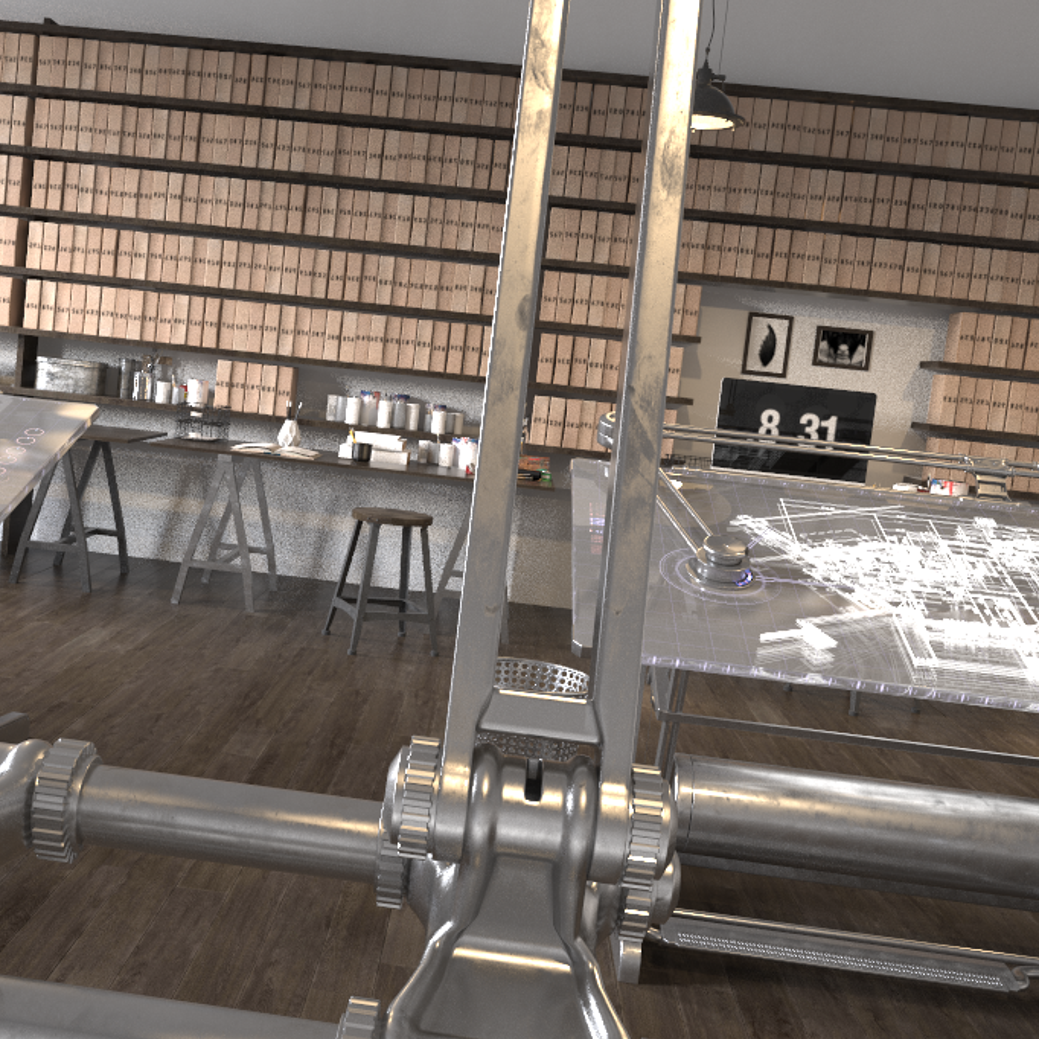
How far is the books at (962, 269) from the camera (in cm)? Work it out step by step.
Opposite edges: (966, 246), (959, 299)
Physical size ≈ 23.4 cm
Size in the image = √((966 − 959)² + (299 − 246)²) = 53 px
Focal length ≈ 1350 px
Distance = focal length × physical size ÷ size in the image = 1350 × 23.4 ÷ 53 = 596.0 cm
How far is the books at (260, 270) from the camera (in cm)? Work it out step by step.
Opposite edges: (261, 243), (257, 291)
Physical size ≈ 22.1 cm
Size in the image = √((261 − 257)² + (291 − 243)²) = 48 px
Distance = focal length × physical size ÷ size in the image = 1350 × 22.1 ÷ 48 = 621.6 cm
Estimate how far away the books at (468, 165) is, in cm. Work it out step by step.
Opposite edges: (469, 136), (463, 187)
Physical size ≈ 23.1 cm
Size in the image = √((469 − 463)² + (187 − 136)²) = 51 px
Distance = focal length × physical size ÷ size in the image = 1350 × 23.1 ÷ 51 = 611.5 cm
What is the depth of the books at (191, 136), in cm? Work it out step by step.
Opposite edges: (192, 111), (189, 161)
Physical size ≈ 22.7 cm
Size in the image = √((192 − 189)² + (161 − 111)²) = 50 px
Distance = focal length × physical size ÷ size in the image = 1350 × 22.7 ÷ 50 = 612.9 cm
